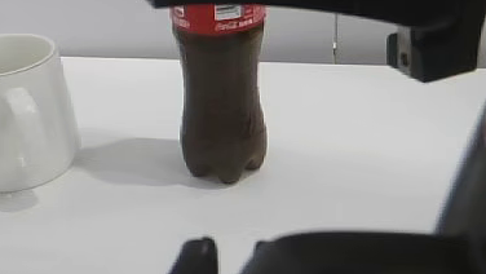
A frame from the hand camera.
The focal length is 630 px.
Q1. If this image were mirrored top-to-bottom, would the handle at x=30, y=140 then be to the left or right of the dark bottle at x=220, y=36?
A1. Left.

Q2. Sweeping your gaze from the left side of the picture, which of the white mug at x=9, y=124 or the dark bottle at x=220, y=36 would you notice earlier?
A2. The white mug.

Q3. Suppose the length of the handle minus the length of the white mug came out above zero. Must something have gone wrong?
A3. Yes.

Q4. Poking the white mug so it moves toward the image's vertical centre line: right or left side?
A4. Left.

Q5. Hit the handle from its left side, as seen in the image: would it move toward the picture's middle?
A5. Yes.

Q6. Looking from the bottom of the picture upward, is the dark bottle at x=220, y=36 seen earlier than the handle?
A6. No.

